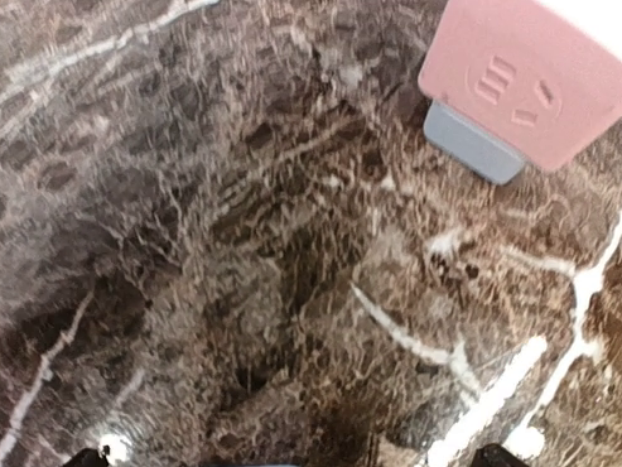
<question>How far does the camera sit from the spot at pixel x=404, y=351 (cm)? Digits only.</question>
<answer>14.5</answer>
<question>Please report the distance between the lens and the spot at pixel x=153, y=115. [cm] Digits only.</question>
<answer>16.9</answer>
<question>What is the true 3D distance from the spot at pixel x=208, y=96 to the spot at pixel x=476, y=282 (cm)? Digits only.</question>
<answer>13.0</answer>
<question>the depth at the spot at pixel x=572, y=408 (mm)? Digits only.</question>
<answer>139</answer>
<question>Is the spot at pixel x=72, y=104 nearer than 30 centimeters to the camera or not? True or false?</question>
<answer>True</answer>
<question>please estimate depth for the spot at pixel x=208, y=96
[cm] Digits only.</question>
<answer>17.2</answer>
